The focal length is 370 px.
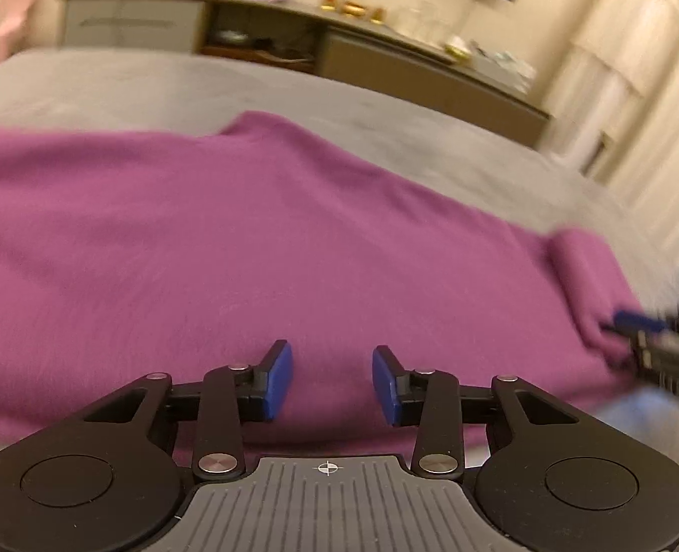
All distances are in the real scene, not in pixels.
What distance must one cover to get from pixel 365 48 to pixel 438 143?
111.0 centimetres

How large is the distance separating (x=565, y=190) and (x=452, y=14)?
5.027ft

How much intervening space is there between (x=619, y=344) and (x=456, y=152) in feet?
0.973

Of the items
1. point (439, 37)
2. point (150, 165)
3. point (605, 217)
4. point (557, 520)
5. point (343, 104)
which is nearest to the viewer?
point (557, 520)

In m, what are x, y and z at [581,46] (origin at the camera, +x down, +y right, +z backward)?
(-1.211, 1.294, -1.393)

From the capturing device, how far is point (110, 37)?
1.052 metres

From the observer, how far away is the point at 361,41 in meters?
1.269

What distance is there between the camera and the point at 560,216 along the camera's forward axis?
42.7cm

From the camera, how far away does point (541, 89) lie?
1788mm

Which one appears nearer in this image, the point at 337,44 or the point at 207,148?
the point at 207,148

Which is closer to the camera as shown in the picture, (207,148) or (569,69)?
(207,148)

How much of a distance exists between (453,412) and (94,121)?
1.074 ft

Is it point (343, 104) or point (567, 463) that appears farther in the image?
point (343, 104)

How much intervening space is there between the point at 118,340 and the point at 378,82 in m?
1.520

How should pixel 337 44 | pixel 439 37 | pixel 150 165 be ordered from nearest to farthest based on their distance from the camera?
pixel 150 165 < pixel 337 44 < pixel 439 37

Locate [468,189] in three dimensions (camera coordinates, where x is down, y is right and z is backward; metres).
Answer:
(-0.089, 0.135, -0.368)

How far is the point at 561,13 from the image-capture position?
1.444 meters

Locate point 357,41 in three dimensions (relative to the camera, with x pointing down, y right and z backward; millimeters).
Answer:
(-914, 73, -1258)

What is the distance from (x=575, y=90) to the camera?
1502 millimetres

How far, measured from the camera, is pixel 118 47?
1091 millimetres

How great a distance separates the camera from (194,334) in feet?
0.466

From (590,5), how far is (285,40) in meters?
1.820

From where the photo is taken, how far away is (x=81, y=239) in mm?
146
